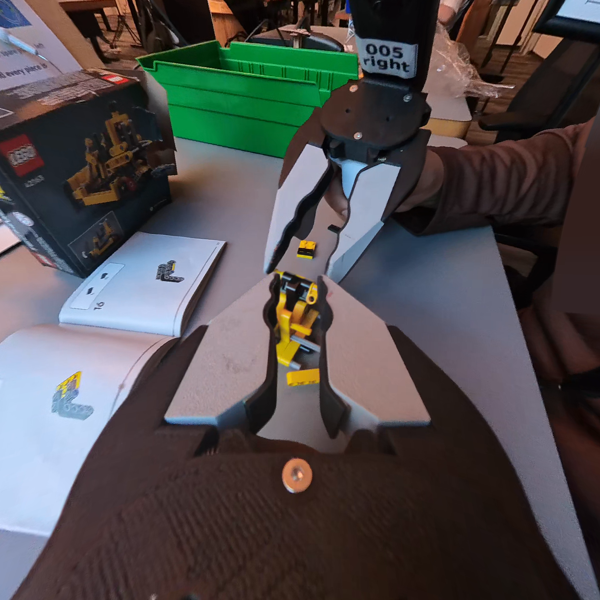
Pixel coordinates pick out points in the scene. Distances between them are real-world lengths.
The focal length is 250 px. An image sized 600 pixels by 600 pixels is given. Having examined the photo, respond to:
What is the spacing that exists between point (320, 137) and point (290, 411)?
0.199 metres

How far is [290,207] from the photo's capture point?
18.3 cm

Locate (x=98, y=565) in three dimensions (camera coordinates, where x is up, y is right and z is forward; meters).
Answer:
(-0.042, -0.031, 0.039)

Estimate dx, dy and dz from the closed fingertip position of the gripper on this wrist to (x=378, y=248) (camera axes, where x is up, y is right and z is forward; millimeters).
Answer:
(41, 86, 122)

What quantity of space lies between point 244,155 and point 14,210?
30.7 centimetres

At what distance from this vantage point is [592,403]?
6.64 inches

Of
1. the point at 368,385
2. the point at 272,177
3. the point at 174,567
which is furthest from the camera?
the point at 272,177

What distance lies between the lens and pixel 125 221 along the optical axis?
26.0 centimetres

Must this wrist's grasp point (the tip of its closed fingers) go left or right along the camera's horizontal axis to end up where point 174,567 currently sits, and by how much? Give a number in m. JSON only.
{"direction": "left", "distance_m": 0.019}

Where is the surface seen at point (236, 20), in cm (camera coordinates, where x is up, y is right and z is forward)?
(253.5, -57.9, 228.3)

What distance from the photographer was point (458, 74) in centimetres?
49.5

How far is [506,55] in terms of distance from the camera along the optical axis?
10.824 feet

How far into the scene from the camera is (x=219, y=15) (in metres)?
1.878

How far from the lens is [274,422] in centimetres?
16.4

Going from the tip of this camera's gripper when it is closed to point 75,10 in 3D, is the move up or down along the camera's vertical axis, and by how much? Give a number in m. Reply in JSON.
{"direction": "up", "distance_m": 1.493}

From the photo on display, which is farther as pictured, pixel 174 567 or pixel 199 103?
pixel 199 103

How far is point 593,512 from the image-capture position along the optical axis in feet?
0.465

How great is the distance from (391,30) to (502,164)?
0.635 ft

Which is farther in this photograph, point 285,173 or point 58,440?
point 285,173

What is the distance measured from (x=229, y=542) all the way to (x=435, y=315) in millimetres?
223

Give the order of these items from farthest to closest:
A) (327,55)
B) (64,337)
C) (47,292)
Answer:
(327,55)
(47,292)
(64,337)

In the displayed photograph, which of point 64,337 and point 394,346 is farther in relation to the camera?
point 64,337

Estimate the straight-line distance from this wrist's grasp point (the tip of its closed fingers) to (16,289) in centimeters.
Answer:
26.6

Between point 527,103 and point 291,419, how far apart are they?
53.09 inches

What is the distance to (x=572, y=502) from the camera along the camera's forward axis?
0.142m

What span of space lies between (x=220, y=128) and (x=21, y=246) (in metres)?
0.304

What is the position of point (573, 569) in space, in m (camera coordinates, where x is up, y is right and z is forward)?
(-0.134, 0.136, 0.125)
